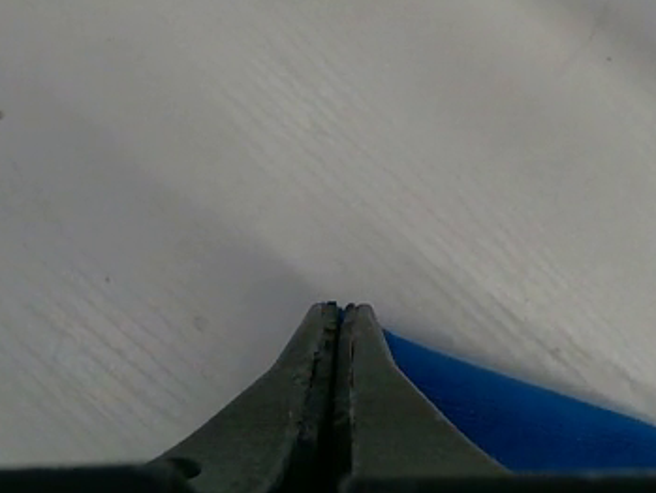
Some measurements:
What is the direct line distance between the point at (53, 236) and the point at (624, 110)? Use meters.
The distance is about 0.164 m.

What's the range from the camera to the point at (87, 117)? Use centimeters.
About 20.3 cm from the camera.

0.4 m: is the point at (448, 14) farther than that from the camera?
No.

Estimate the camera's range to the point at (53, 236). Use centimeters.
The camera is 20.3 cm from the point at (53, 236).

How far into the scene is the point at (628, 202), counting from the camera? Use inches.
Roughly 8.1 in.

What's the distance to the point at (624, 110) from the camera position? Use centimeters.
20.4 cm.

